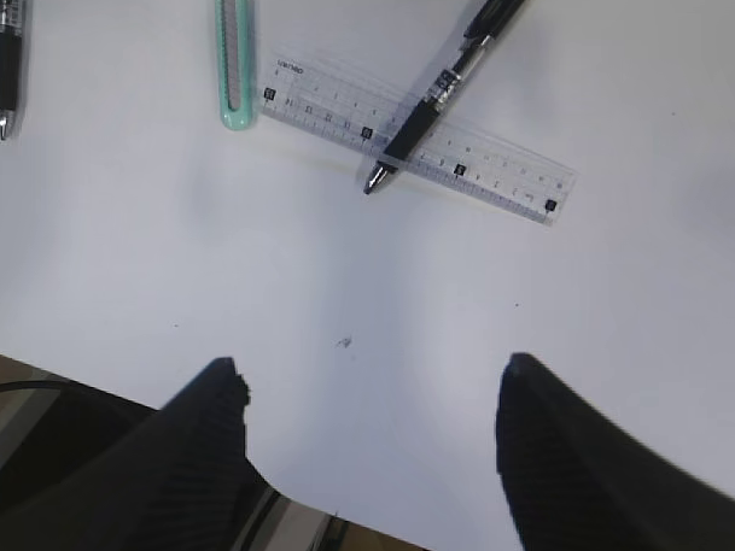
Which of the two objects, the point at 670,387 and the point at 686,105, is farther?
the point at 670,387

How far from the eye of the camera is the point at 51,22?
0.305m

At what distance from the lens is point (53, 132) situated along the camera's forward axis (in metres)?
0.316

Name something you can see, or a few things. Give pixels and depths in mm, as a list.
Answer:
- ruler (424, 139): 294 mm

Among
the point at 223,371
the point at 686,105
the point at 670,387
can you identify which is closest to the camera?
the point at 223,371

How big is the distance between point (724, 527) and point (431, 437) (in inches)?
10.64

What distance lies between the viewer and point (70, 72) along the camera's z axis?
0.309m

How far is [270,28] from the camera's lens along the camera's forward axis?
0.295 m

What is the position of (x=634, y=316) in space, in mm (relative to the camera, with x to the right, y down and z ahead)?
(137, 21, 306)

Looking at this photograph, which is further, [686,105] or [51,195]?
[51,195]

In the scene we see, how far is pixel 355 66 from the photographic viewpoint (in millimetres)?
294

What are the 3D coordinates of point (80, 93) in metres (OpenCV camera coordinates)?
(-0.151, -0.096, 0.310)

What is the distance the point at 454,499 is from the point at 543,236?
153mm

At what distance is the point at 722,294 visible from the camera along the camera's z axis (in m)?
0.300

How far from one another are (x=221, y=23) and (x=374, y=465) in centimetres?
24.6

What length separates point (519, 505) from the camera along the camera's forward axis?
4.23 inches

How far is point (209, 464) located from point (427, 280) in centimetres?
22.4

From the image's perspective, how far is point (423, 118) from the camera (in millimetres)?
287
